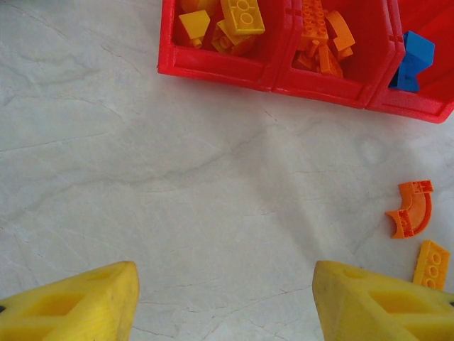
Q: Which way should the curved orange brick at (411, 217) slide to reach the farther side edge of the photo, left or right?
A: left
Q: If a vertical line through the gripper splits the frame and I delete the piece holding the flat orange brick at (432, 265), is it the left or right piece that gets deleted?
A: right
Q: If this photo were mirrored side-to-side, on which side of centre would the flat orange brick at (432, 265) be: left or right?
A: left
